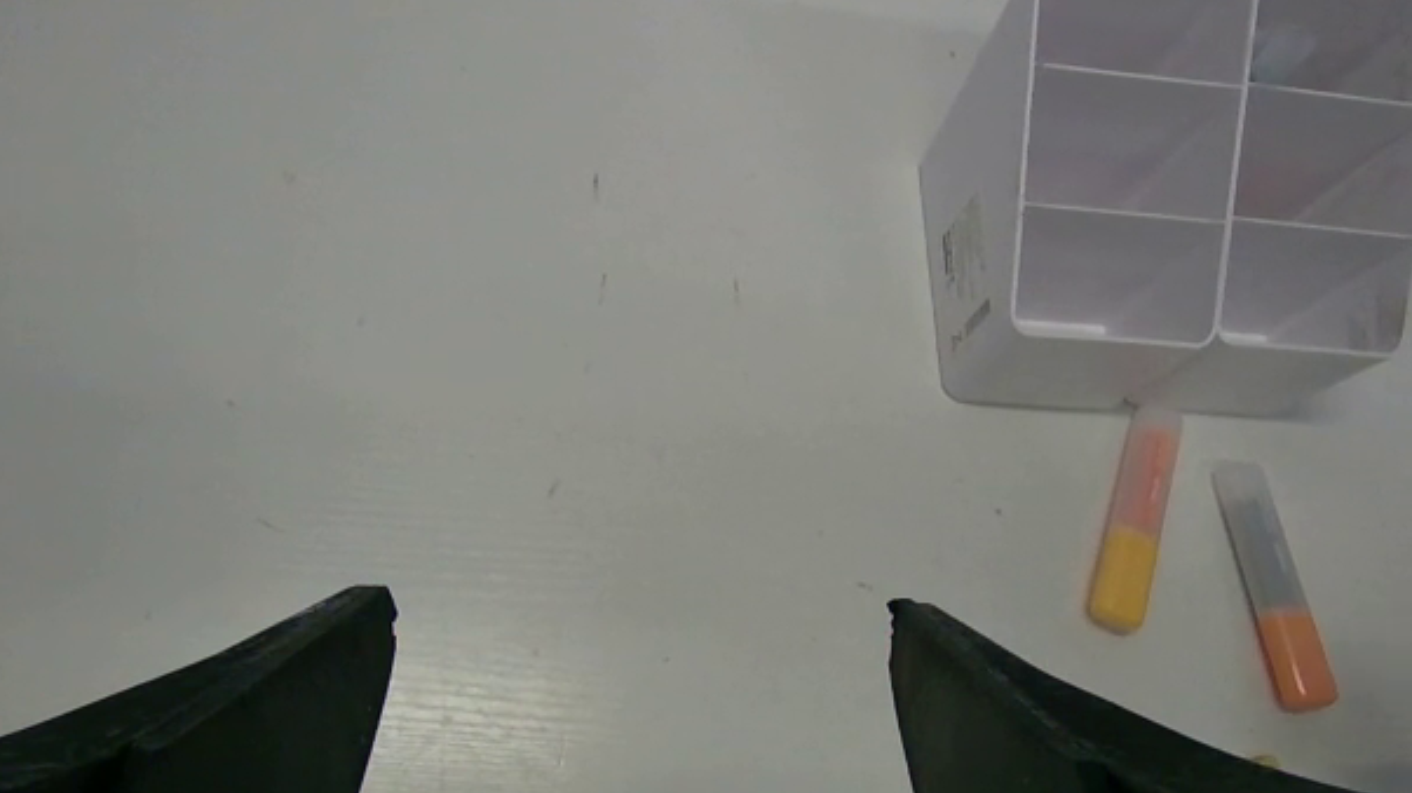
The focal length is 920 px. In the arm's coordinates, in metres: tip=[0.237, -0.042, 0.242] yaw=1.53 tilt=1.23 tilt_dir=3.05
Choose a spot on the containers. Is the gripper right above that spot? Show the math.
Containers: pixel (974, 247)
Where the gripper would land: (559, 750)
Gap right in the image ~ 0.168 m
Gap up in the image ~ 0.216 m
Image right, in the arm's axes = (cos(yaw), sin(yaw)) = (cos(1.53), sin(1.53)) = (0.041, 0.999)
Image up, in the arm's axes = (-sin(yaw), cos(yaw)) = (-0.999, 0.041)
Move = gap right * image right + gap up * image up = 0.168 * (0.041, 0.999) + 0.216 * (-0.999, 0.041) = (-0.209, 0.177) m
Goal = tip + move = (0.237, -0.042) + (-0.209, 0.177) = (0.028, 0.135) m
Length of the move = sqrt((-0.209)**2 + 0.177**2) = 0.274 m
Lined up (within 0.02 m)? 0.274 >= 0.02, so no
